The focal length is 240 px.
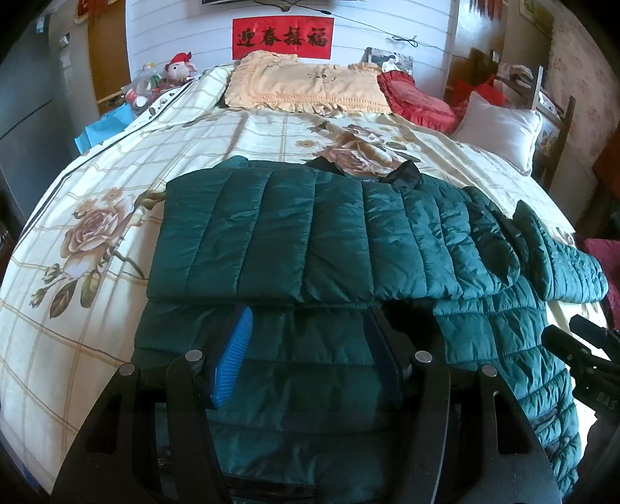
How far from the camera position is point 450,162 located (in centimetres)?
44.9

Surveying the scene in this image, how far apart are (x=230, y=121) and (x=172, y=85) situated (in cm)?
56.3

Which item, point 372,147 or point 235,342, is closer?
point 235,342

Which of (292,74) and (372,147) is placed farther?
(292,74)

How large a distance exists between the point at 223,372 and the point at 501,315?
0.829 ft

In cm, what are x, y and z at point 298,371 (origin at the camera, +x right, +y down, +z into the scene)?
(-0.5, 7.7, 14.2)

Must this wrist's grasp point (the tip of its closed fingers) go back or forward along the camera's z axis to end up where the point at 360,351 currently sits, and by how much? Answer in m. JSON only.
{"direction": "forward", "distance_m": 0.022}

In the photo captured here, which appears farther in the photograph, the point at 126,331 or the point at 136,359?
the point at 126,331

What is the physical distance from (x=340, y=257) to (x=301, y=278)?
3.4 cm

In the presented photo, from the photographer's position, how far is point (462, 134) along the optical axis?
2.404ft

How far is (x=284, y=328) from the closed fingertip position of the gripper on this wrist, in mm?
41

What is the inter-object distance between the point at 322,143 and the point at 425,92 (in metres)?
1.006

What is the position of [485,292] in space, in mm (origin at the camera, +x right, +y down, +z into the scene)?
(173, 38, 182)

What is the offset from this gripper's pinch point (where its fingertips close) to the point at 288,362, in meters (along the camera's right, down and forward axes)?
(-0.012, 0.037, 0.016)

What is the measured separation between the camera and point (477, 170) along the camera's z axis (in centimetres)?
44.2

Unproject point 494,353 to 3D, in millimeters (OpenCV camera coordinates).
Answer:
(165, 88, 147)

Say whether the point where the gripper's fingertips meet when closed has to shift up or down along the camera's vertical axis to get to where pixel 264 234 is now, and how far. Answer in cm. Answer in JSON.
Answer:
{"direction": "up", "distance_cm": 5.0}

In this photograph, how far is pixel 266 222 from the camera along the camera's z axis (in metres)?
0.201

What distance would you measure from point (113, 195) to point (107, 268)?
0.195m

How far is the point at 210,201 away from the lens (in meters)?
0.215

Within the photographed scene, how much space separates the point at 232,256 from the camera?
0.182 m

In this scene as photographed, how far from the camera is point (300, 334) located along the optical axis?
6.32 inches

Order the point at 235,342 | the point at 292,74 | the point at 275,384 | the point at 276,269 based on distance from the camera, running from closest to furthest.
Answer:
the point at 235,342
the point at 275,384
the point at 276,269
the point at 292,74

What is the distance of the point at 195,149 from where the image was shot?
0.426 meters

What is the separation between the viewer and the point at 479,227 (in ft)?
0.744

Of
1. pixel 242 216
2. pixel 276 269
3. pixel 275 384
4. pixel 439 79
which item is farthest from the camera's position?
pixel 439 79

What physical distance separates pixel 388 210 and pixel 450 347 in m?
0.138
